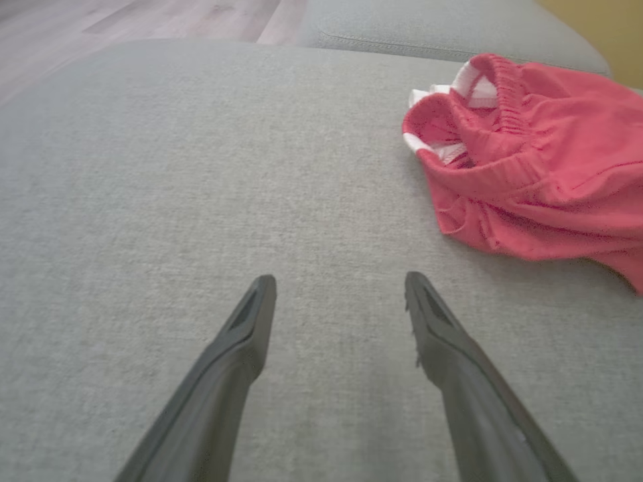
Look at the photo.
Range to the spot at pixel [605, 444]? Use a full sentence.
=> The spot at pixel [605, 444] sits 11.1 centimeters from the camera.
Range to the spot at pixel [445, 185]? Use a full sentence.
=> The spot at pixel [445, 185] sits 16.6 centimeters from the camera.
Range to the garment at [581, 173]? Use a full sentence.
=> The garment at [581, 173] sits 14.7 centimeters from the camera.
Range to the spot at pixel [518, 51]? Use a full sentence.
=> The spot at pixel [518, 51] sits 51.1 centimeters from the camera.
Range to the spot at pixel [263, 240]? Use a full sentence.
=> The spot at pixel [263, 240] sits 16.1 centimeters from the camera.
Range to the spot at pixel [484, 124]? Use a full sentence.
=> The spot at pixel [484, 124] sits 17.5 centimeters from the camera.
